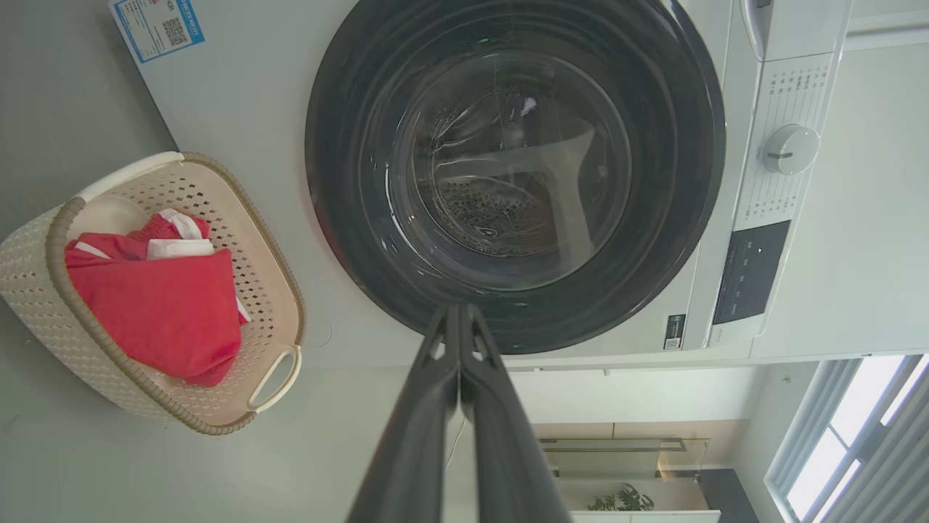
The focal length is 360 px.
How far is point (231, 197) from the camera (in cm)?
35.3
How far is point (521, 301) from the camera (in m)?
0.412
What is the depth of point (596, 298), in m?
0.395
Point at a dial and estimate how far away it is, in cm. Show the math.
Position in the image: (792, 147)
Opposite edges: (785, 174), (797, 124)
Size in the image = √((797 − 785)² + (174 − 124)²) = 51 px
Real size ≈ 4.3 cm
Depth = focal length × real size ÷ size in the image = 360 × 4.3 ÷ 51 = 30.4 cm
